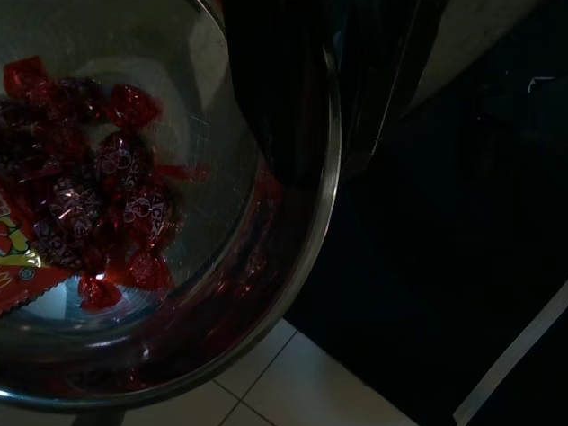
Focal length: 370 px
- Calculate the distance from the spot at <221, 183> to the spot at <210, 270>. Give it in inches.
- It's about 1.2 in.
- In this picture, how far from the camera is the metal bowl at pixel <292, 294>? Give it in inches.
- Somewhere near 3.4 in.
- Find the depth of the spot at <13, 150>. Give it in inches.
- Maybe 5.0 in.
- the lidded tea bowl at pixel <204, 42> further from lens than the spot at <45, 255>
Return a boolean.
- I can't see the lidded tea bowl here.
